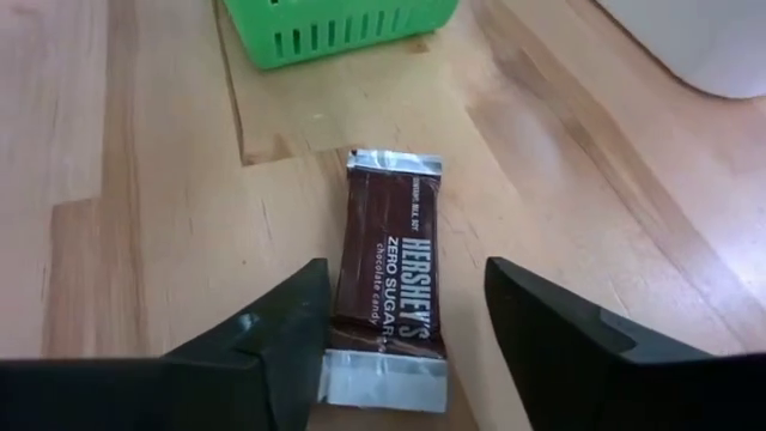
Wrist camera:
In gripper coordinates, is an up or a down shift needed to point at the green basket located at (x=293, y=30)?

Up.

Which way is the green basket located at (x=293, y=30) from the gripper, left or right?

Left.

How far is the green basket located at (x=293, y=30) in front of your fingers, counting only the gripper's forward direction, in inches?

About 2.4 inches.

